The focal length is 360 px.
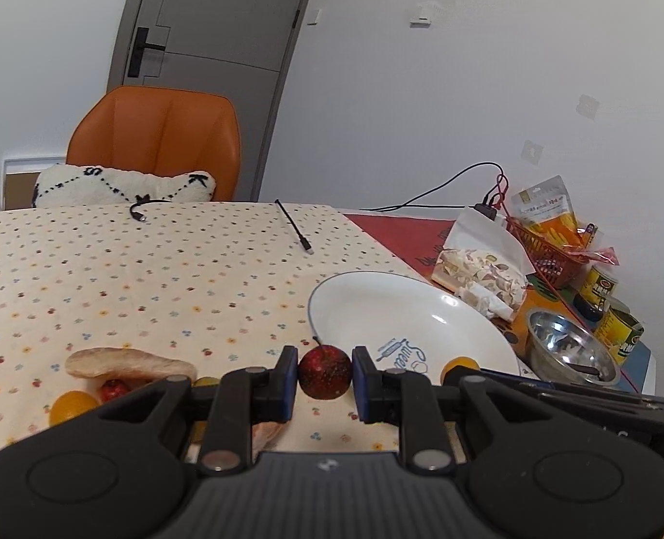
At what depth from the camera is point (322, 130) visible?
4.883 feet

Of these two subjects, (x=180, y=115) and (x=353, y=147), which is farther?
(x=353, y=147)

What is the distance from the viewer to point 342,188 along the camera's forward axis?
1.41m

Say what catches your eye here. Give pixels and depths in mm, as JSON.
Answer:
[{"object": "red basket", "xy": [549, 251], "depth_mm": 680}, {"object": "orange chair", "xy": [157, 140], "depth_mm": 838}, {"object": "white plate", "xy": [380, 304], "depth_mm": 380}, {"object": "yellow fruit", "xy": [72, 405], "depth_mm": 147}, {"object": "steel bowl", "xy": [573, 348], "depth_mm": 391}, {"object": "small dark red fruit", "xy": [325, 372], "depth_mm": 137}]

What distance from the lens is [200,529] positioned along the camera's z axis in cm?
4.1

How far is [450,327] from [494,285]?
138mm

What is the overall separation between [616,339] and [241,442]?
1.782 ft

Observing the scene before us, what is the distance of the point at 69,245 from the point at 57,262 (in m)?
0.04

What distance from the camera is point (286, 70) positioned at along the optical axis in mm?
1674

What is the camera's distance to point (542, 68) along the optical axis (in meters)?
0.73

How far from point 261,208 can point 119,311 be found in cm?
35.3

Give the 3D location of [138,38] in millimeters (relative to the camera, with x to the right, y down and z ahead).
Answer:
(-850, -1018, 1174)

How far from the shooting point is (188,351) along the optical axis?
268mm

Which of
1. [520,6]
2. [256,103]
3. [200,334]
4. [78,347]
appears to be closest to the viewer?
[78,347]

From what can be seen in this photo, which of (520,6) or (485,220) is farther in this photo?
(520,6)

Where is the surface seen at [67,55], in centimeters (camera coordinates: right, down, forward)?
(-113.3, -92.3, 102.5)

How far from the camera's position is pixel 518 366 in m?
0.30

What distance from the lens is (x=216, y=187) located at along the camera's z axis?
0.84 m
